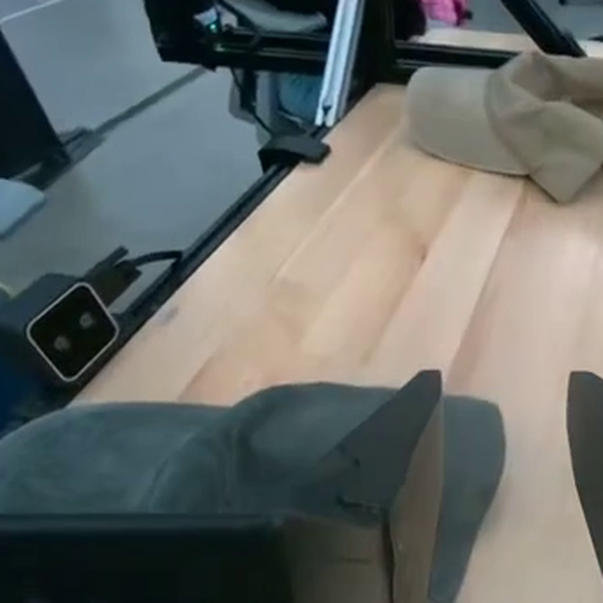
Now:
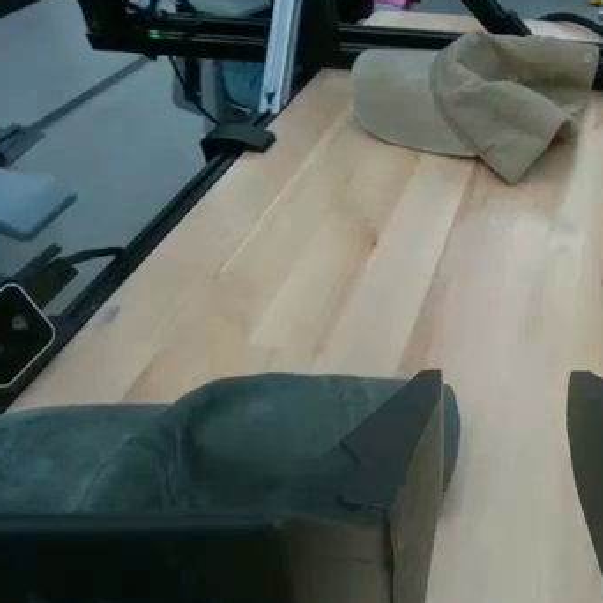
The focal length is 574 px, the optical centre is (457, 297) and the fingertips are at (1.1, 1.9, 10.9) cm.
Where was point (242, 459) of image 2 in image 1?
[294, 464]
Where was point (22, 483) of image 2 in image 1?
[88, 476]
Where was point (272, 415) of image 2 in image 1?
[325, 423]
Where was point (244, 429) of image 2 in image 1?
[298, 435]
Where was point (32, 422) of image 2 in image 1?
[94, 417]
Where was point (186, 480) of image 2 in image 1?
[235, 481]
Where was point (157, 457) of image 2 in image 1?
[216, 458]
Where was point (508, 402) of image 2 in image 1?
[553, 420]
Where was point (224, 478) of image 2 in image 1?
[274, 481]
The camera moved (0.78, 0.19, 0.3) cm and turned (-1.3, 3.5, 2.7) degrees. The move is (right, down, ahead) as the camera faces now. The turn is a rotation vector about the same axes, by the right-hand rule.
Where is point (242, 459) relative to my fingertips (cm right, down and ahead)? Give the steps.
Match in image 1: (294, 464)
Lens distortion: small
With the camera's turn undone = (294, 464) rotated by (1.3, -3.5, -2.7) degrees = (265, 461)
Shift in x = 265 - 242 = 23 px
Pixels from centre = 265 - 457 = -192 px
Depth = (focal length · move right - pixels from centre · move ahead) / shift = (574 · 0.78 - (-192) · 0.3) / 23 = (447.72 - (-57.6)) / 23 = 505.32 / 23 = 22.0 cm
Right of the camera = (x - centre x) · depth / focal length = (242 - 457) · 22.0 / 574 = -8.2 cm
Down from the camera = (y - centre y) · depth / focal length = (459 - 297) · 22.0 / 574 = 6.2 cm
Offset = (right, down, depth) - fingertips = (-8.2, 6.2, 22.0) - (1.1, 1.9, 10.9) = (-9.3, 4.3, 11.1) cm
Between the fingers? no
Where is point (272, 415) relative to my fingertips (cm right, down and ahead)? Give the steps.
Match in image 1: (325, 423)
Lens distortion: small
With the camera's turn undone = (325, 423) rotated by (1.3, -3.5, -2.7) degrees = (294, 418)
Shift in x = 294 - 272 = 22 px
Pixels from centre = 294 - 457 = -163 px
Depth = (focal length · move right - pixels from centre · move ahead) / shift = (574 · 0.78 - (-163) · 0.3) / 22 = (447.72 - (-48.9)) / 22 = 496.62 / 22 = 22.6 cm
Right of the camera = (x - centre x) · depth / focal length = (272 - 457) · 22.6 / 574 = -7.3 cm
Down from the camera = (y - centre y) · depth / focal length = (415 - 297) · 22.6 / 574 = 4.6 cm
Offset = (right, down, depth) - fingertips = (-7.3, 4.6, 22.6) - (1.1, 1.9, 10.9) = (-8.4, 2.7, 11.7) cm
Between the fingers? no
